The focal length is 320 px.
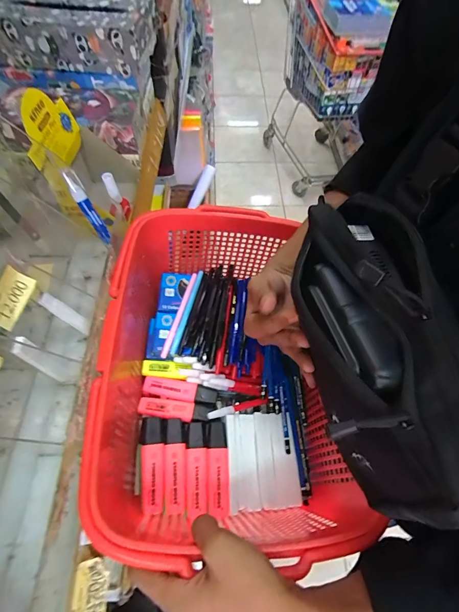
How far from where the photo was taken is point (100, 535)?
0.26 metres

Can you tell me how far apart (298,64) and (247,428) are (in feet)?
5.72

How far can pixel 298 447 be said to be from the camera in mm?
429

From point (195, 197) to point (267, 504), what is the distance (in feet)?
3.39

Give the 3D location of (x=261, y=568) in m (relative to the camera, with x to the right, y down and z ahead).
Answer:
(0.024, 0.193, 0.238)

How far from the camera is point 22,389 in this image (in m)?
0.32

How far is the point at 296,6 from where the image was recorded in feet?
4.82

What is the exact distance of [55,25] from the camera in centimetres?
43.6

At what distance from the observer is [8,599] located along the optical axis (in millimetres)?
269

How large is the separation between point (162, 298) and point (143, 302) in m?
0.04

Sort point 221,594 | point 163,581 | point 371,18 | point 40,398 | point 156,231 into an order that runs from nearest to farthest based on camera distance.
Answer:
point 221,594 → point 163,581 → point 40,398 → point 156,231 → point 371,18

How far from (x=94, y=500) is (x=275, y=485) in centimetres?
22.6

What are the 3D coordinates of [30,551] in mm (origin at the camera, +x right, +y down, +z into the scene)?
(-179, 221, 290)

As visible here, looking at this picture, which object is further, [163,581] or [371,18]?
[371,18]

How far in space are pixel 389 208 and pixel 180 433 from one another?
1.119ft

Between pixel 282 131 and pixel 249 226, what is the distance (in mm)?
1935

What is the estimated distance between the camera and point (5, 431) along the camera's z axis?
0.970 ft

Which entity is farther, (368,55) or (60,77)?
(368,55)

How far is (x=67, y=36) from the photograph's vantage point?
1.451 feet

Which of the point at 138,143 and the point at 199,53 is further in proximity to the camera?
the point at 199,53

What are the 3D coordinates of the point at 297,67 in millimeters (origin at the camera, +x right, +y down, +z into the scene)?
(326, -1149, 1555)

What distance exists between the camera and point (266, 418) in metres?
0.45

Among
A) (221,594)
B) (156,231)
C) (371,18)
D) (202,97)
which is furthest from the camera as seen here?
(202,97)
